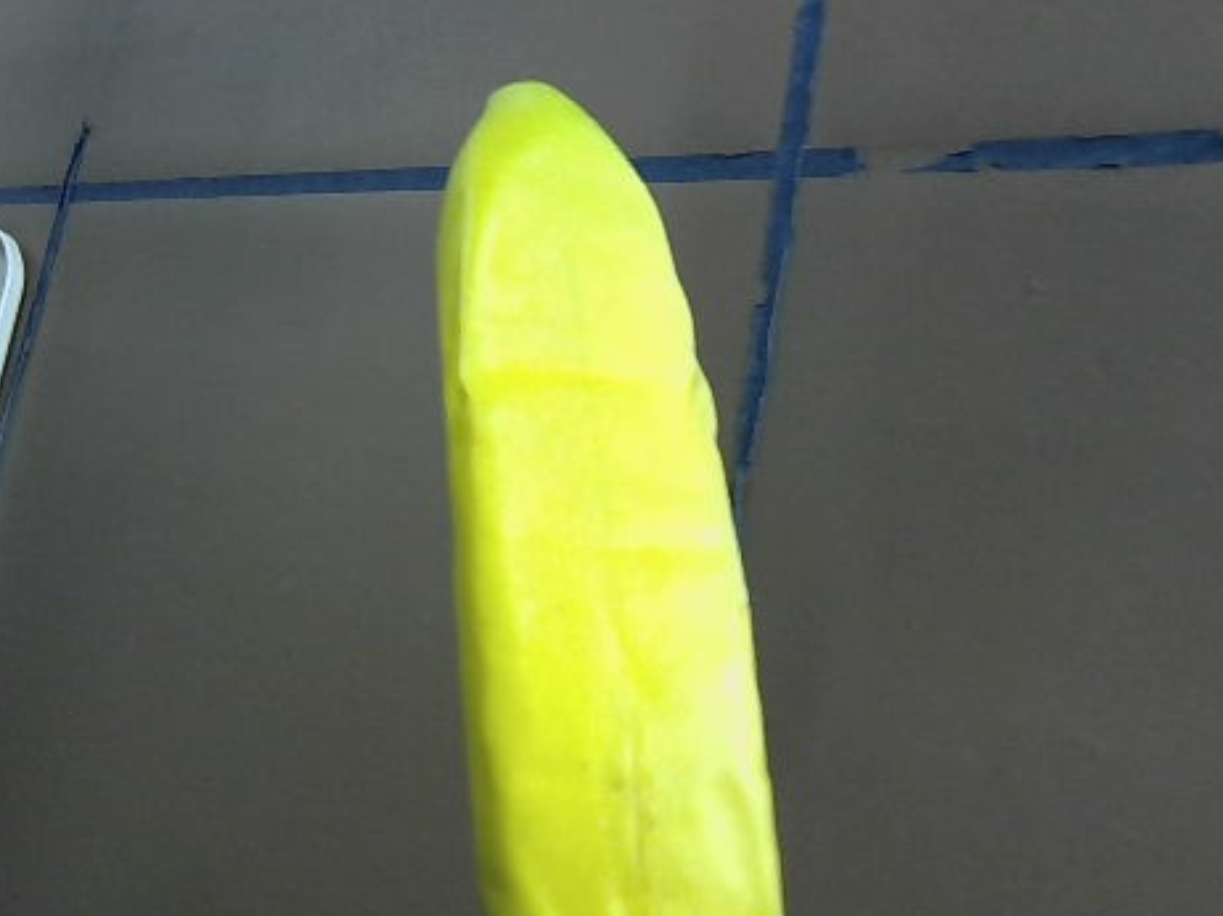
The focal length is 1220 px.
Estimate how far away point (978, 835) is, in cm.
32.6
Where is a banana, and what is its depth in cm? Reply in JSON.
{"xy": [615, 745], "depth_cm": 13.3}
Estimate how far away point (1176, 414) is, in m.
0.325
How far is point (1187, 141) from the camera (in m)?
0.341
